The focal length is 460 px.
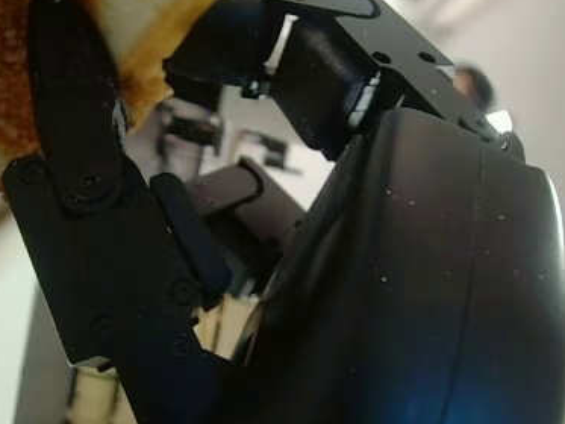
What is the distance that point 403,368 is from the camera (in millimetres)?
55

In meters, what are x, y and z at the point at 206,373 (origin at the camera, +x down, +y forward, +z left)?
(0.024, 0.068, 0.011)

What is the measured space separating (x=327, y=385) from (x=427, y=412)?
0.012 metres

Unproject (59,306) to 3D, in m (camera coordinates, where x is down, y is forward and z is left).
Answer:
(0.015, 0.068, 0.034)

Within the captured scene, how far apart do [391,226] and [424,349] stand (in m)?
0.016

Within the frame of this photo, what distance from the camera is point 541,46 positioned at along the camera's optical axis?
11.554 ft

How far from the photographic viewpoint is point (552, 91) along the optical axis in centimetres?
343.1

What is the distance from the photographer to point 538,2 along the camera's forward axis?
3.537 m

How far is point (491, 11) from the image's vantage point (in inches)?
155.27

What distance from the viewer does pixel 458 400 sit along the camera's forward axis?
0.182 ft

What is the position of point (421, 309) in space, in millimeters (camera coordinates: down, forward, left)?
(12, 59, -17)

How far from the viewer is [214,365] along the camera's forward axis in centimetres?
6.9

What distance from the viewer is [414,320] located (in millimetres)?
58

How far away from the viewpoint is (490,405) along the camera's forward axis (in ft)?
0.185

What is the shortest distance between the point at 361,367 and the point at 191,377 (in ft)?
0.088
